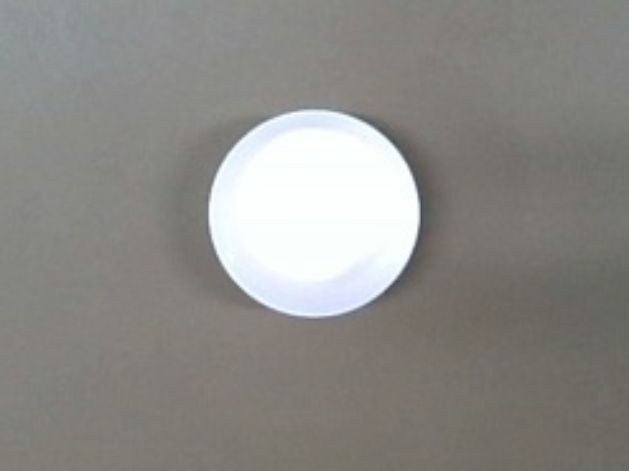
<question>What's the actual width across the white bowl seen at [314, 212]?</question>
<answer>12.8 centimeters.</answer>
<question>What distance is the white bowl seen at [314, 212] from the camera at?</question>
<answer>60.2 centimeters.</answer>
